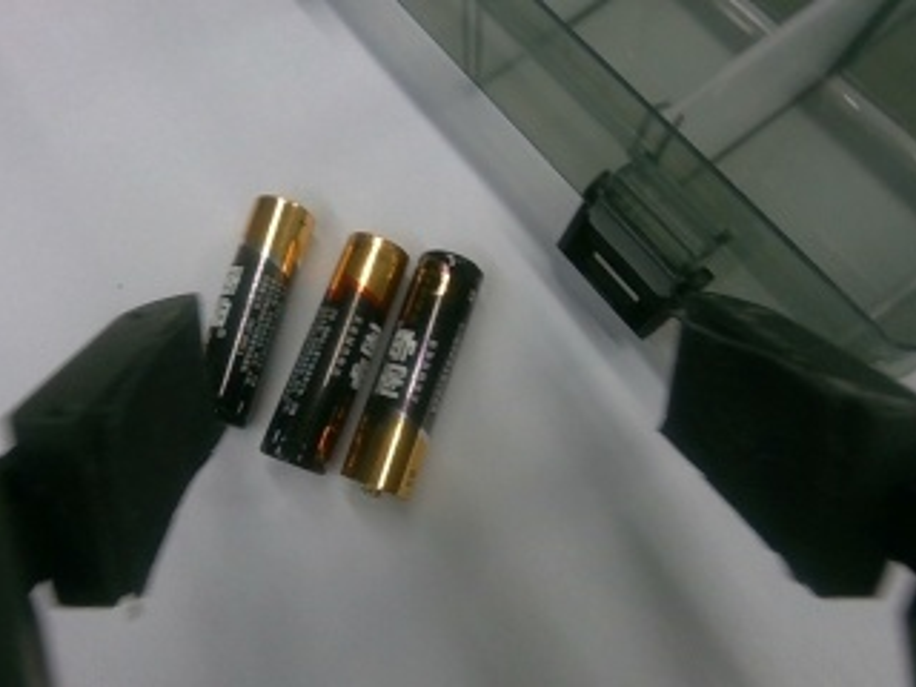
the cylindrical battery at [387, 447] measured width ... 1.3 cm
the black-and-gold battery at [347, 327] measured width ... 1.3 cm
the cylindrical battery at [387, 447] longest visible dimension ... 4.8 cm
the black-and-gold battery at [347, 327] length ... 4.8 cm
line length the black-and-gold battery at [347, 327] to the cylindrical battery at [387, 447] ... 2.5 cm
